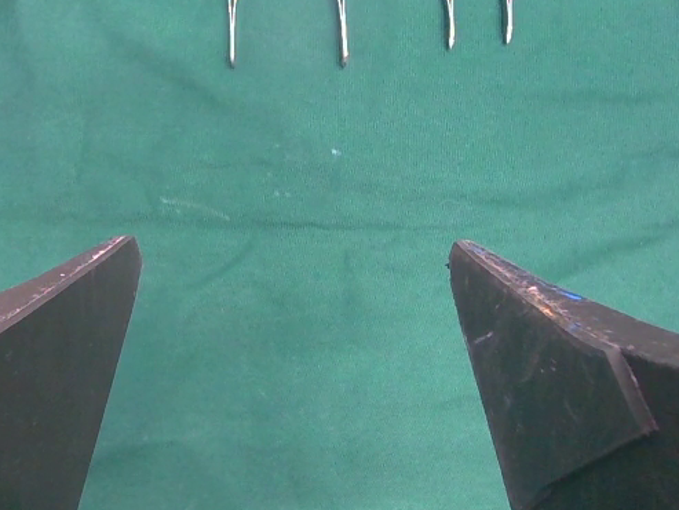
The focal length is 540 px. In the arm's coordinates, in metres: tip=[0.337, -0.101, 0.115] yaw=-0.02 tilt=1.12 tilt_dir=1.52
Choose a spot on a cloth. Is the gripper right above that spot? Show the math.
Cloth: pixel (58, 108)
Where the gripper would land: (278, 279)
Offset right in the picture: about -0.103 m
Offset up in the picture: about 0.076 m
Picture right, in the arm's axes = (cos(yaw), sin(yaw)) = (cos(-0.02), sin(-0.02)) = (1.000, -0.020)
Picture up, in the arm's axes = (-sin(yaw), cos(yaw)) = (0.020, 1.000)
Move = offset right * picture right + offset up * picture up = -0.103 * (1.000, -0.020) + 0.076 * (0.020, 1.000) = (-0.101, 0.078) m
Target = tip + move = (0.337, -0.101) + (-0.101, 0.078) = (0.236, -0.023) m
Length of the move = sqrt((-0.101)^2 + 0.078^2) = 0.128 m
Lined up (within 0.02 m)? 0.128 >= 0.02, so no
